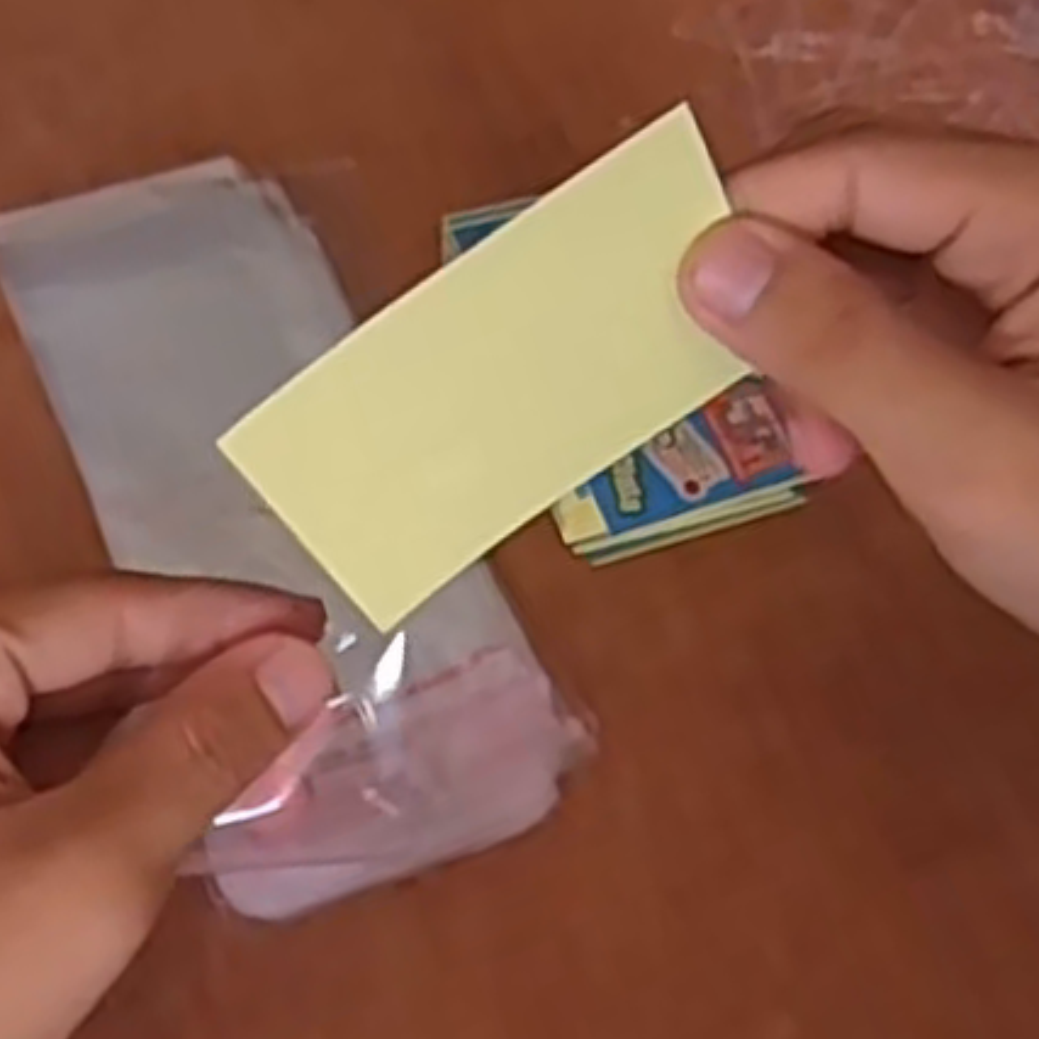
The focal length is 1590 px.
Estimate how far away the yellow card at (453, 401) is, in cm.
27.4
